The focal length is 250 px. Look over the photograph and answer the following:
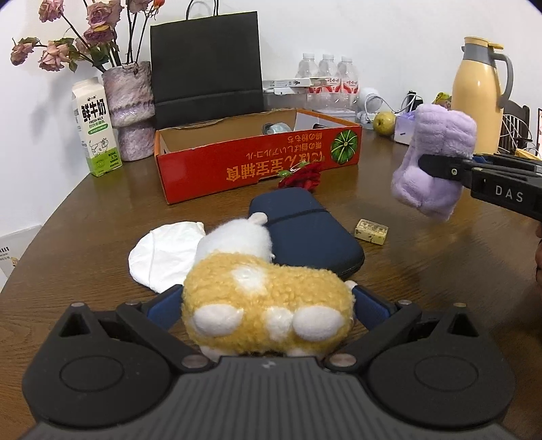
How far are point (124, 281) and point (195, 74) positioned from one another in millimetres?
482

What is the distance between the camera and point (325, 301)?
4.24 inches

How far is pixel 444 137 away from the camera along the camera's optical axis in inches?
6.05

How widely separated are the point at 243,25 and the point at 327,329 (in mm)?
604

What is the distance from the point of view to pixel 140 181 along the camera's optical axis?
41.6 centimetres

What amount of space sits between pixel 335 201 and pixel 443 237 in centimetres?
14.2

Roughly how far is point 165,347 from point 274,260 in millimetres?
132

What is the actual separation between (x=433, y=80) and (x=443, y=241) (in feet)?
2.84

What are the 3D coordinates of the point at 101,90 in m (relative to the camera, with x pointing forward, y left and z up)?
(0.410, 0.374, 0.301)

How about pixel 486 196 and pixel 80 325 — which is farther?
pixel 486 196

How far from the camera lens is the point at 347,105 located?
0.66m

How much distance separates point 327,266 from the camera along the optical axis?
179 mm

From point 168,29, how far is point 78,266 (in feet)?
1.72

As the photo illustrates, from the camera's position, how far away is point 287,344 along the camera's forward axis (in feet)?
0.34

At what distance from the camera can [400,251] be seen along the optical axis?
0.736ft

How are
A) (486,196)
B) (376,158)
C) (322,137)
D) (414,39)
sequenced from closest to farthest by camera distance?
(486,196), (322,137), (376,158), (414,39)

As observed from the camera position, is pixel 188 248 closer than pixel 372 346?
No

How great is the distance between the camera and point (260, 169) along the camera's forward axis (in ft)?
1.16

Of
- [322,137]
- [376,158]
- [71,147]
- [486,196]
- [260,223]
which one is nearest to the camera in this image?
[486,196]

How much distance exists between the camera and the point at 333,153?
38.8 cm

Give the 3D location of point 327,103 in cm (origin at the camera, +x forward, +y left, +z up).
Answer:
(64.6, -16.4, 34.6)

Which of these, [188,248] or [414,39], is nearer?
[188,248]

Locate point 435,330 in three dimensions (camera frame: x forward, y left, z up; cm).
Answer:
(6.6, -5.6, -3.5)
